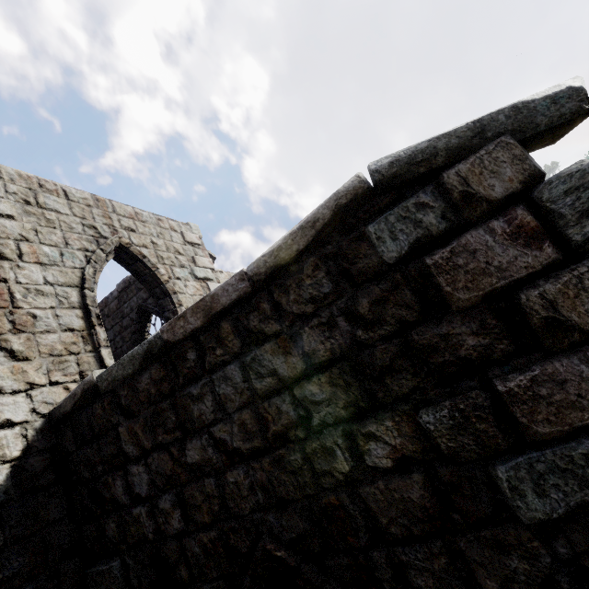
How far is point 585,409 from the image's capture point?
1578 millimetres

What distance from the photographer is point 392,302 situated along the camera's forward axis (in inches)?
82.0

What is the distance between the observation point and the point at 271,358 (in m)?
2.50

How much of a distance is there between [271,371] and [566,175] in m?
2.33

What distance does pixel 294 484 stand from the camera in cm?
237

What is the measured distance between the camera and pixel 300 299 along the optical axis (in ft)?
7.88

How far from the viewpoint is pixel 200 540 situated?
2775 mm

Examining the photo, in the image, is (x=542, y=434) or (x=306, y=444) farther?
(x=306, y=444)

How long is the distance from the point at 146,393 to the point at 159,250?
5122 mm

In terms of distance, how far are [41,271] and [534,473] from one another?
6.53 m

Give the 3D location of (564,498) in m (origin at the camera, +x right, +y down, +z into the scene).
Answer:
(1.47, 1.11, 1.60)

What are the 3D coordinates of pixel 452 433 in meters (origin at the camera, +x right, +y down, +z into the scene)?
(0.98, 0.86, 1.83)

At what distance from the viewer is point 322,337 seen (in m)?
2.30

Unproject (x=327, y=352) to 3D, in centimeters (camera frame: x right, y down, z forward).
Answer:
(25, 45, 229)

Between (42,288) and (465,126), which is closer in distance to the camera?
(465,126)

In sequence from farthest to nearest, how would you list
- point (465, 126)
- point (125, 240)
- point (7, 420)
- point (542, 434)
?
point (125, 240)
point (7, 420)
point (465, 126)
point (542, 434)

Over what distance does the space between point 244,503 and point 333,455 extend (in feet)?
3.33

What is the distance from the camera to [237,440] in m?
2.62

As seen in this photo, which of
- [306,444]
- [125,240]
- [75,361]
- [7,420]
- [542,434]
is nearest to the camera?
[542,434]

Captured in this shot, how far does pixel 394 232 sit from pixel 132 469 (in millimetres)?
3606

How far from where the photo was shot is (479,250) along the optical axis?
1.82m

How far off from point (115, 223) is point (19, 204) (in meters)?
1.73

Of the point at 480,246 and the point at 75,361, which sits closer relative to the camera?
the point at 480,246
